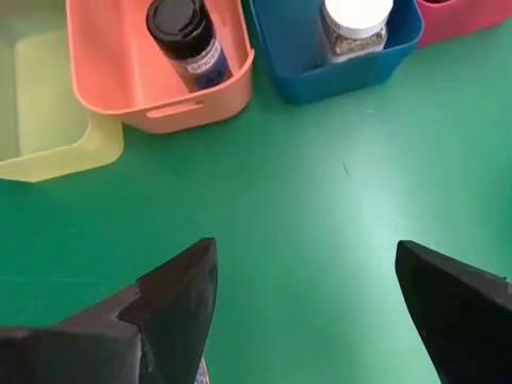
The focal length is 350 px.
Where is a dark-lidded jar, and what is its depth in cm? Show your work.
Location: (181, 38)
Edge pixels: (163, 52), (214, 29)
Size in pixels = √((214 − 163)² + (52 − 29)²) = 56 px
True size ≈ 4.0 cm
Depth = focal length × true size ÷ size in pixels = 350 × 4.0 ÷ 56 = 25.0 cm
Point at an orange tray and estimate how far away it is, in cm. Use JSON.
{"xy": [123, 86], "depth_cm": 33.3}
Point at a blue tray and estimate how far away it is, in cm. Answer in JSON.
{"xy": [293, 65], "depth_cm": 34.3}
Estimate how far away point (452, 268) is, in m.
0.084
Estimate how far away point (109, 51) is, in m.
0.323
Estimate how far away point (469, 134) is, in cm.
31.3
